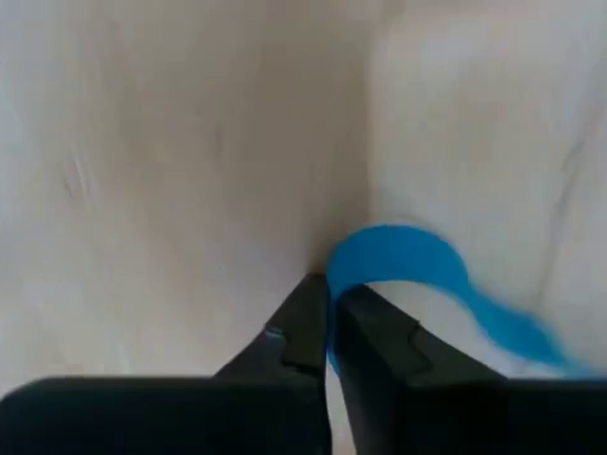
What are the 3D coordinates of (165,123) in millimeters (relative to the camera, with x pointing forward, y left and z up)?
(85, 29, 22)

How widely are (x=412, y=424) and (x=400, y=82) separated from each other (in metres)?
0.06

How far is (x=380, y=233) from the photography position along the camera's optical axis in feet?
0.33

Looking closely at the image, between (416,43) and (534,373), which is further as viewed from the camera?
(534,373)

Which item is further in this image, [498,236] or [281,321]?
[498,236]

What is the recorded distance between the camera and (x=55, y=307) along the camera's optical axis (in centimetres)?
10.8

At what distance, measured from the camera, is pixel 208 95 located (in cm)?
8.3

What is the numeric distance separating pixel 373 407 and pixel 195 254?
2.18 inches

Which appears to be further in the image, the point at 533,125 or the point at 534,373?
the point at 534,373

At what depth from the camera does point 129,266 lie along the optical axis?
0.10 metres

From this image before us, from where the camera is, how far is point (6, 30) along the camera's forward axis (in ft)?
0.24

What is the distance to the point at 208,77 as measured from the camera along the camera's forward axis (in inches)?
3.21

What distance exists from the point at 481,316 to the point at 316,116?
7.4 cm

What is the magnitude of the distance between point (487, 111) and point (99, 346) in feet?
0.39

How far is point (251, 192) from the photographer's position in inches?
3.73

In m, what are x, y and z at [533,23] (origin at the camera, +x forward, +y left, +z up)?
(0.081, -0.044, 0.039)

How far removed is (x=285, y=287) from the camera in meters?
0.11
